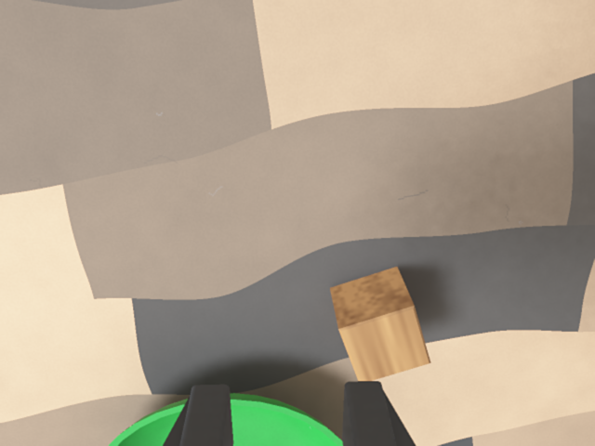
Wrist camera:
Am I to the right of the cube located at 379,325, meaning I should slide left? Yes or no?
No.
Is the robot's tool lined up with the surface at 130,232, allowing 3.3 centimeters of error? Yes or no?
No.
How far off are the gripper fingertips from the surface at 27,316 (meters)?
Around 0.155 meters.
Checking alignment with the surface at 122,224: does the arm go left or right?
Left.
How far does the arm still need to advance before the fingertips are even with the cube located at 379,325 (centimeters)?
Around 7.8 centimeters.
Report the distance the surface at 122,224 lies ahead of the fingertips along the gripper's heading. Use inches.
Around 4.1 inches.
